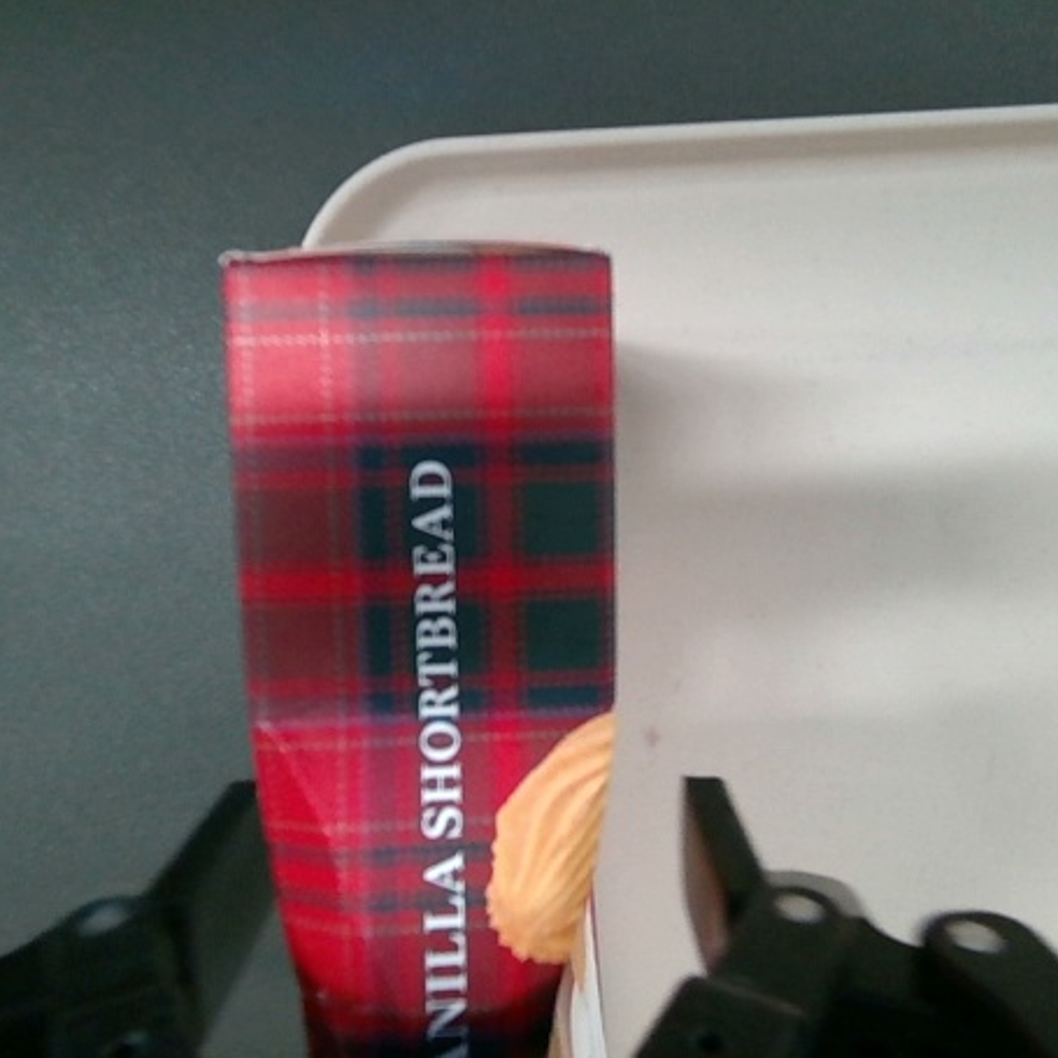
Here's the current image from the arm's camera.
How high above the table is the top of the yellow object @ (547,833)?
The top of the yellow object @ (547,833) is 11 centimetres above the table.
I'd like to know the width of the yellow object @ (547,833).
The width of the yellow object @ (547,833) is 1 centimetre.
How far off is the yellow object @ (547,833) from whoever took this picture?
The yellow object @ (547,833) sits 10 centimetres from the camera.
